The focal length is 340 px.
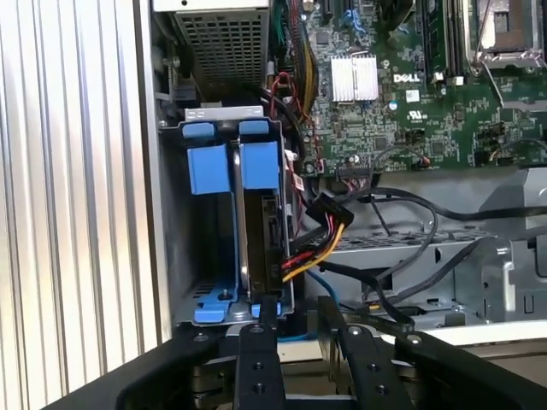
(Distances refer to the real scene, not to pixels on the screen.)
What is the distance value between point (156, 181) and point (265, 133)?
0.065m

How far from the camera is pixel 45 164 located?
0.338 meters

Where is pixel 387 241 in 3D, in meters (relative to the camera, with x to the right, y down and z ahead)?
(0.099, 0.028, 0.296)

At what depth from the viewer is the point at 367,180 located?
0.330 meters

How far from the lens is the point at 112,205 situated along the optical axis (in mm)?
343

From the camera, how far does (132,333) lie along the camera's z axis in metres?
0.212

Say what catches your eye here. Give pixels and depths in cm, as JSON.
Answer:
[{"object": "disk", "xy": [262, 233], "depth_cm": 19.9}]

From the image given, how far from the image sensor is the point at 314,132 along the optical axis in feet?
1.079

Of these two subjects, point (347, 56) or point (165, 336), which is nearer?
point (165, 336)

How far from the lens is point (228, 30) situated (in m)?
0.203

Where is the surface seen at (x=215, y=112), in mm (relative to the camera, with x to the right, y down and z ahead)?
(-33, -55, 191)

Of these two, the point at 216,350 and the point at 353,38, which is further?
the point at 353,38

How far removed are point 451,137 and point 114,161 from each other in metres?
0.343

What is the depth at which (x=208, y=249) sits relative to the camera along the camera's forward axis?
12.91 inches

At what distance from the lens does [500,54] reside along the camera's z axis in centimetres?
33.2

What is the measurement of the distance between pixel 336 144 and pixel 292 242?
150 millimetres

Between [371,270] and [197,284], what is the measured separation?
0.136 metres

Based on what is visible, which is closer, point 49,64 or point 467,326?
point 467,326
